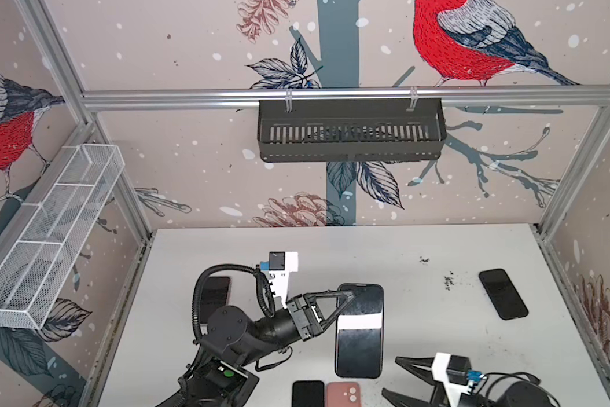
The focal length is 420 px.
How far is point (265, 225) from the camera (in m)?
1.292
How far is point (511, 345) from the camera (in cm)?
100.6
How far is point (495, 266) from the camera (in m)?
1.167
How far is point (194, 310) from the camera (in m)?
0.568
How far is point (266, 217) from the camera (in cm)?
127.0
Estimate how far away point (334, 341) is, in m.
0.662
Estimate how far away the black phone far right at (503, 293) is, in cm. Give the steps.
Actual span ≈ 15.1 cm
Edges: (490, 268), (516, 318)
Apparent span = sqrt((516 - 490)^2 + (318 - 268)^2) = 56 px
Distance = focal length * actual span / apparent span = 420 * 15.1 / 56 = 113.2 cm
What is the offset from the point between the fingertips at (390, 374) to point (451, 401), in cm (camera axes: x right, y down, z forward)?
7.6, 2.1, -7.2
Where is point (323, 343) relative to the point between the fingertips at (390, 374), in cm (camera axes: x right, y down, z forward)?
-10.9, -5.3, -2.0
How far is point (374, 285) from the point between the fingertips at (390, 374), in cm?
14.6
